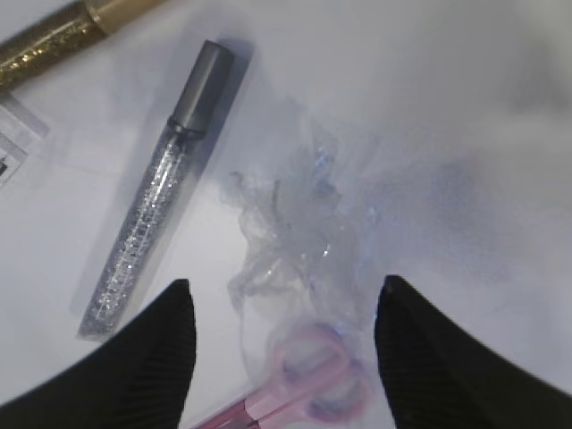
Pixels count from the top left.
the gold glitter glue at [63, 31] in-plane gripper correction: left: 0.07 metres / up: 0.06 metres
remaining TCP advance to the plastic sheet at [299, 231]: 0.06 metres
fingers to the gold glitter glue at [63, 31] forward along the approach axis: 0.06 metres
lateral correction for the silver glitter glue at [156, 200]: left
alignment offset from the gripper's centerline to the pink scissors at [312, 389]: right: 0.01 metres / down: 0.09 metres
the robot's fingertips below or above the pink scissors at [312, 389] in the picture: above
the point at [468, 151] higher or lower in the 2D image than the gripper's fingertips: higher
